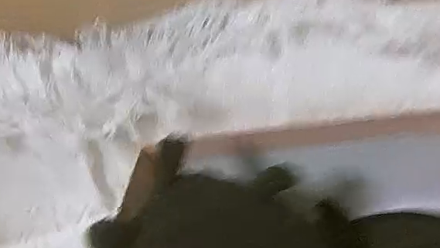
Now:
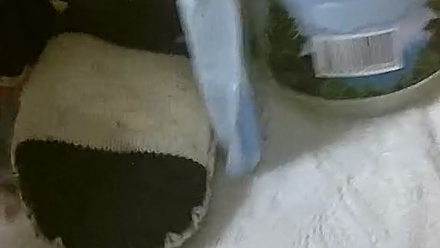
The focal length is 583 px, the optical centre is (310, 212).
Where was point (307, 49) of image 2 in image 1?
out of view
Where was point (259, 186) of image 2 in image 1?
out of view
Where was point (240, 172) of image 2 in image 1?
out of view
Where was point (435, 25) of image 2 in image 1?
out of view
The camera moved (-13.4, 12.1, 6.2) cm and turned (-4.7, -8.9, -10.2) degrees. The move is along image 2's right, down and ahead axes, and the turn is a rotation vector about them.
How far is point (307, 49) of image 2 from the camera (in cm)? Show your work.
In image 1: out of view, so can't triangulate
Depth ≈ 19.4 cm
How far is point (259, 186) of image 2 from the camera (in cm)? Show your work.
In image 1: out of view, so can't triangulate
Depth ≈ 21.3 cm
